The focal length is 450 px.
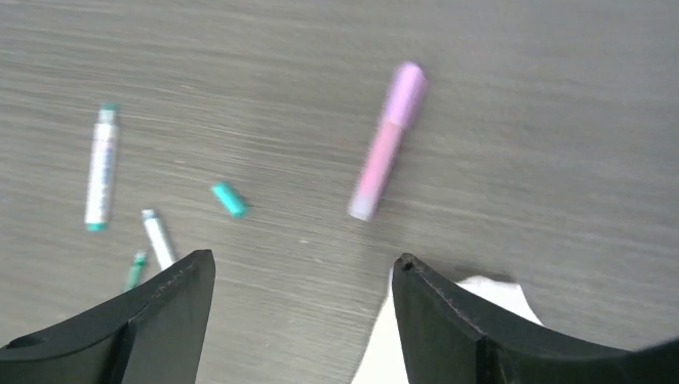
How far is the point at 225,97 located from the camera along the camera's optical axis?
365 millimetres

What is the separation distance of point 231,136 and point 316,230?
10.5cm

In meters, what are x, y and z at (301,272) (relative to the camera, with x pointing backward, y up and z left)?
(-0.343, -0.063, 0.031)

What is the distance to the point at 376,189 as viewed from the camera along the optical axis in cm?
32.6

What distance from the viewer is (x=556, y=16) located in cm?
33.0

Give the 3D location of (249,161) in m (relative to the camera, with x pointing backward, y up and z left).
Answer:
(-0.357, 0.025, 0.073)

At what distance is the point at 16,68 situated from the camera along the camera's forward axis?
400mm

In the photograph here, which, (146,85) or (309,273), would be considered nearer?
(309,273)

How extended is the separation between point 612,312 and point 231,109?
31.7cm

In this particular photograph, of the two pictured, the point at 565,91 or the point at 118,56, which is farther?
the point at 118,56

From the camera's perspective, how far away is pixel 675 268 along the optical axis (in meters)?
0.306

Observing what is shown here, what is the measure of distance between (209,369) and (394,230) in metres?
0.186

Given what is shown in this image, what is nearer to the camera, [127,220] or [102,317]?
[102,317]

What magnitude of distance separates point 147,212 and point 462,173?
0.840 feet

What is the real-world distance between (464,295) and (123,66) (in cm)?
38.0

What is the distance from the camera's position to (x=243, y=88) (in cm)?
36.3

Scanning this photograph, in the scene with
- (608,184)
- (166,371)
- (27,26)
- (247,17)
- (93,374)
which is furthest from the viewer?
(27,26)

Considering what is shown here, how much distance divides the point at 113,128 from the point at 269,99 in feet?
0.471

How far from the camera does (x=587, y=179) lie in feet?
1.044

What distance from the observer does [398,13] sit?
13.70 inches

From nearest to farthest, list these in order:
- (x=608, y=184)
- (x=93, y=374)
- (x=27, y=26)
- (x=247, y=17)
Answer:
(x=93, y=374), (x=608, y=184), (x=247, y=17), (x=27, y=26)

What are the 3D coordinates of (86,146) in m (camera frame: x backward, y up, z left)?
(-0.381, 0.040, 0.226)

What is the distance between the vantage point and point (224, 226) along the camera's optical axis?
356mm
